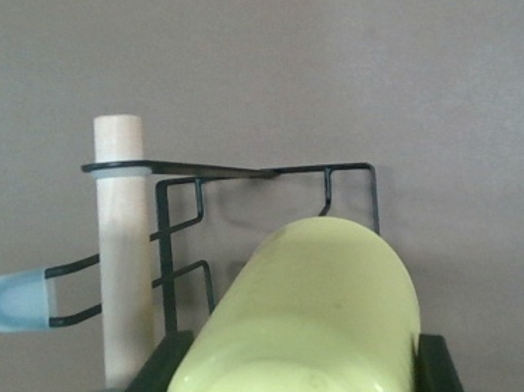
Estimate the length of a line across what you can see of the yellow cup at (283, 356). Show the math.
Actual size: about 5.3 cm
Edges: (186, 356), (412, 356)
Size in the image = 412 - 186 = 226 px
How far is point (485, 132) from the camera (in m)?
0.315
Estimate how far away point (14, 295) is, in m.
0.180
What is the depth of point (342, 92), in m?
0.326
